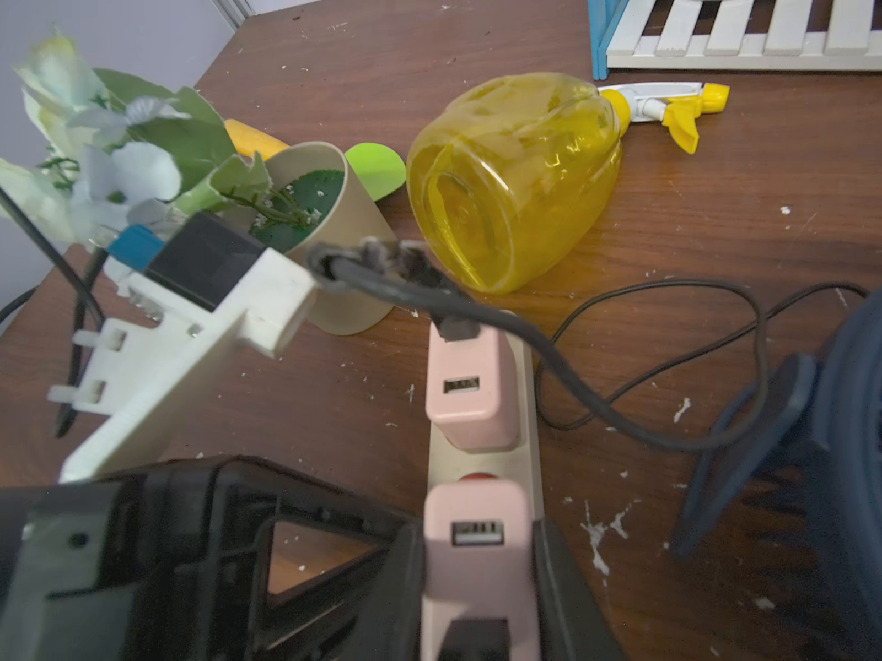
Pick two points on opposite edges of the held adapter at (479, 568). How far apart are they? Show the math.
Actual size ≈ 2.1 cm
Opposite edges: (425, 568), (532, 568)
Size in the image = 532 - 425 = 107 px
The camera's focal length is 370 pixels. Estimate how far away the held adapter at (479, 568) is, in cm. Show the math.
Depth = focal length · actual size / size in the image = 370 · 2.1 / 107 = 7.3 cm
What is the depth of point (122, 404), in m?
0.119
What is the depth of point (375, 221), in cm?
21.5
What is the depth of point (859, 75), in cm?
21.1
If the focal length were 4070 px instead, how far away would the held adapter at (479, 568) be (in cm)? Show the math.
Depth = focal length · actual size / size in the image = 4070 · 2.1 / 107 = 79.9 cm
